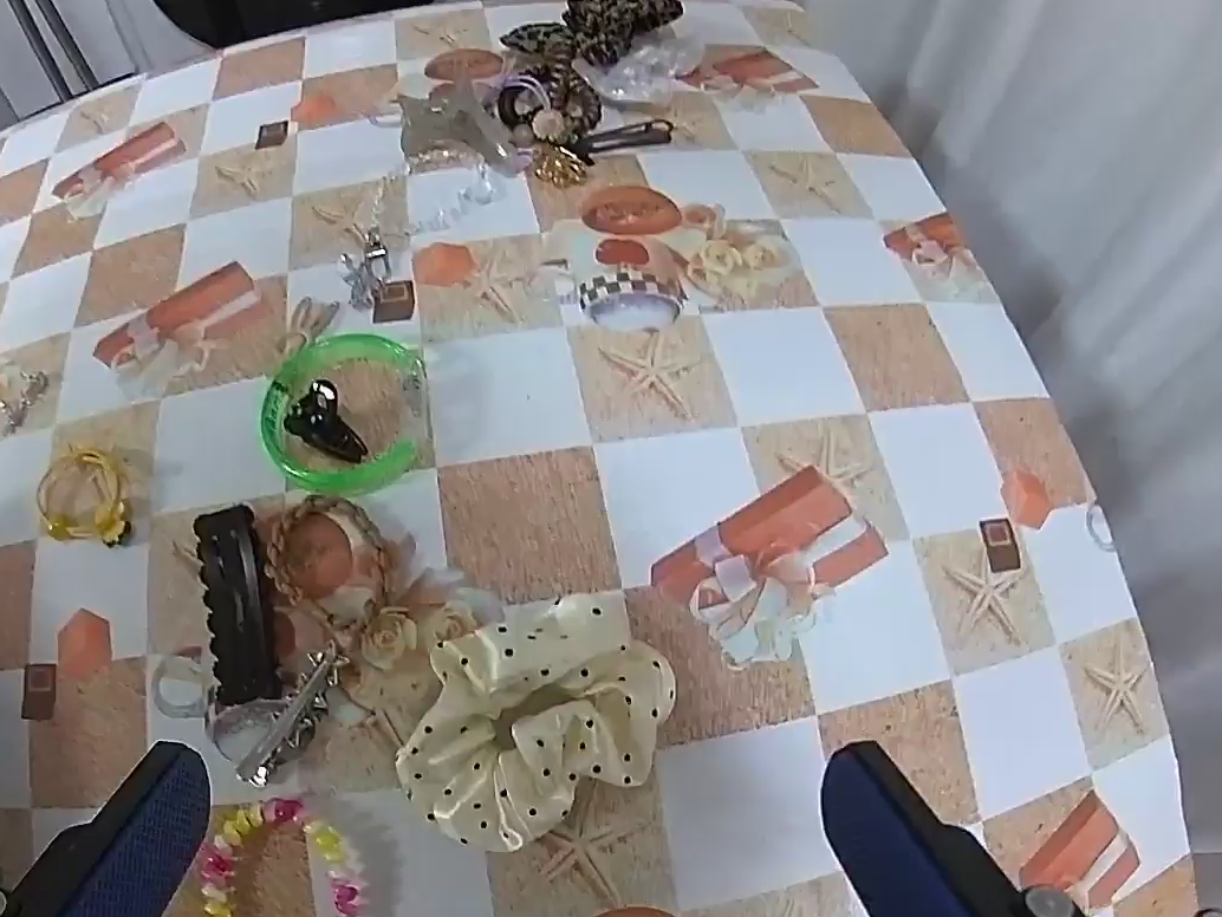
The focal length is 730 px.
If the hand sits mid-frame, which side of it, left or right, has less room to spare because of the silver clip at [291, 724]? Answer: left
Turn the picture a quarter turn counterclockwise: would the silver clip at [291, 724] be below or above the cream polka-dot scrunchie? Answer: below
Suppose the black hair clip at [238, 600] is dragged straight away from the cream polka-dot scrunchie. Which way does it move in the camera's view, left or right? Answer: left
